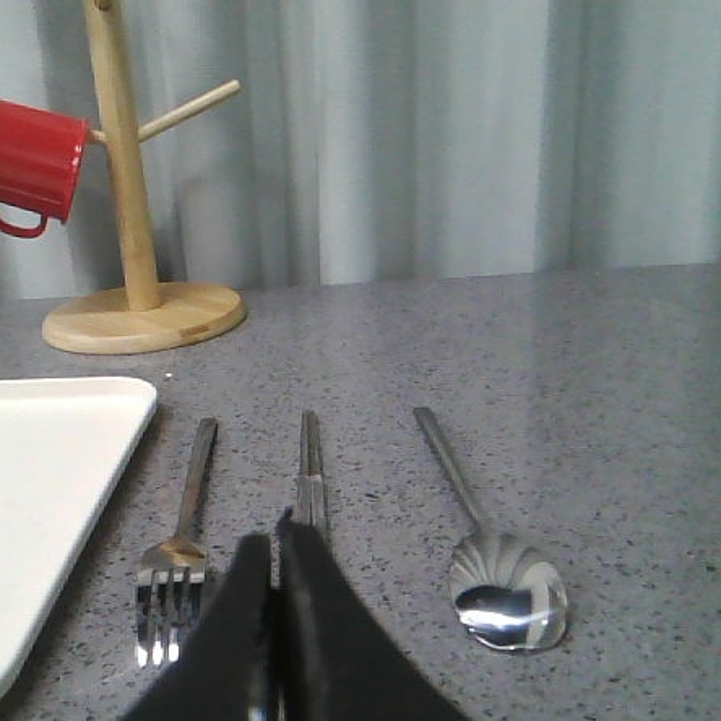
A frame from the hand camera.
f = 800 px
Which fits the blank to make this true, closer to or farther from: 'the handle near [208, 426] is ___ the camera than the fork near [171, 572]'? farther from
If a push sent the fork near [171, 572] sliding away from the spoon near [507, 591], which direction would it head from the camera's viewpoint, right or left? left
Under the convention that brightness falls off with distance from the lens in a depth image, which object shows up more brightly, the fork near [171, 572] or the handle near [208, 426]? the fork
In a mirrored, selfie-style preview of this shot, which way from the handle near [208, 426] is the spoon near [507, 591]: right or left? left
If your eyes travel up the frame, which of the fork near [171, 572] or the handle near [208, 426] is the final one they meet? the handle
Where, right or left, would the fork near [171, 572] be in a left-right mirrored copy of the picture? right
